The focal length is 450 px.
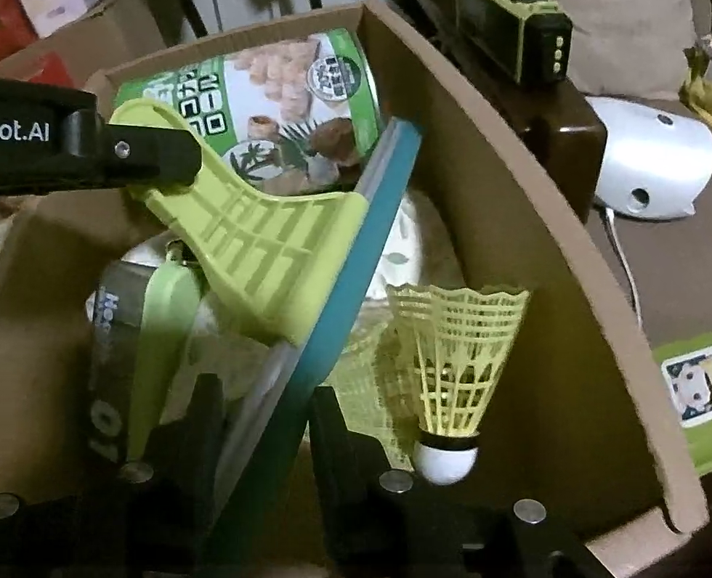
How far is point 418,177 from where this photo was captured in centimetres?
28.2

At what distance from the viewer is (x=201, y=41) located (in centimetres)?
28.4

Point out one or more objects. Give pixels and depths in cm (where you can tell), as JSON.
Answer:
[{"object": "open cardboard box", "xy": [552, 258], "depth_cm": 14.1}, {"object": "yellow shuttlecock", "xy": [458, 360], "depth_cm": 15.1}, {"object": "brown sofa", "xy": [705, 205]}, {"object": "green-edged speaker", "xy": [508, 19], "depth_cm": 34.6}, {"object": "green lunch box", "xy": [705, 396]}, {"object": "teal blade", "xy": [358, 263], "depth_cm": 16.2}]

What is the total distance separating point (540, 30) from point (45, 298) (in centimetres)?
42.3

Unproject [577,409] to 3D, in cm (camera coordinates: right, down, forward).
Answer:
(7.6, 4.0, 13.4)

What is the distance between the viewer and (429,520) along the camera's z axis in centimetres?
6.9

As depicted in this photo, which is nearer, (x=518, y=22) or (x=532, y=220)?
(x=532, y=220)

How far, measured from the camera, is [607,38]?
1.920ft

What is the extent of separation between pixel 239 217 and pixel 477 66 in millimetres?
381

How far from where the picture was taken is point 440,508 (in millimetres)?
72

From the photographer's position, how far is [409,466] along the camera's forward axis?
7.15 inches

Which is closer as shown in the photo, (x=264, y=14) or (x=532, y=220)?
(x=532, y=220)

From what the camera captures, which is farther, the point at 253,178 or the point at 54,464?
the point at 253,178

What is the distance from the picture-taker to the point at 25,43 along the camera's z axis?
46.4 centimetres

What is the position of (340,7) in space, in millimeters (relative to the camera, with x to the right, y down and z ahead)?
(-2, -209, 288)

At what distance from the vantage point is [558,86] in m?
0.380

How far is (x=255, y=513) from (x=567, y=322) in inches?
4.43

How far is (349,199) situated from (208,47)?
21.2cm
